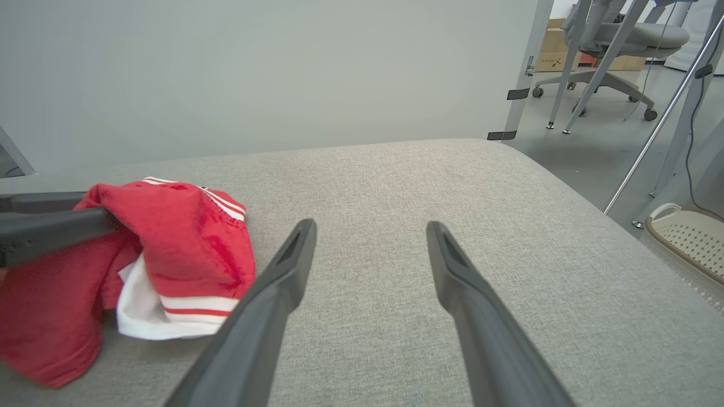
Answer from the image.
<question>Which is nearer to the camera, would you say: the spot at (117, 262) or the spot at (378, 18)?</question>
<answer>the spot at (117, 262)</answer>
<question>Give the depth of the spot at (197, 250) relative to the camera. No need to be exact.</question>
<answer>~0.17 m</answer>
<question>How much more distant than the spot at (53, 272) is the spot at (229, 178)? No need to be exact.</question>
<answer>~0.20 m</answer>
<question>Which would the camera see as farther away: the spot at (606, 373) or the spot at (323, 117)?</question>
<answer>the spot at (323, 117)</answer>
